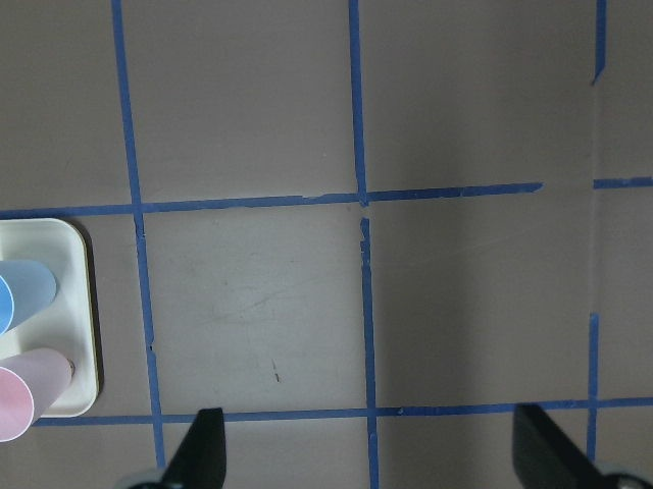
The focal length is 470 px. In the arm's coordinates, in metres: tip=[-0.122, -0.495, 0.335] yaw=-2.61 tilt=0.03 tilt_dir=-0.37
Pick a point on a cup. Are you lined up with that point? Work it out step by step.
Cup: at (35, 376)
Going straight down, the gripper lands at: (350, 271)
Error right in the picture ≈ -0.309 m
Error up in the picture ≈ -0.087 m
Picture right, in the arm's axes = (cos(yaw), sin(yaw)) = (cos(-2.61), sin(-2.61)) = (-0.862, -0.507)
Picture up, in the arm's axes = (-sin(yaw), cos(yaw)) = (0.507, -0.862)
Move = error right × picture right + error up × picture up = -0.309 × (-0.862, -0.507) + (-0.087) × (0.507, -0.862) = (0.222, 0.232) m
Target = tip + move = (-0.122, -0.495) + (0.222, 0.232) = (0.100, -0.263) m
Length of the move = √(0.222² + 0.232²) = 0.321 m
Lined up (within 0.02 m)? 0.321 ≥ 0.02, so no
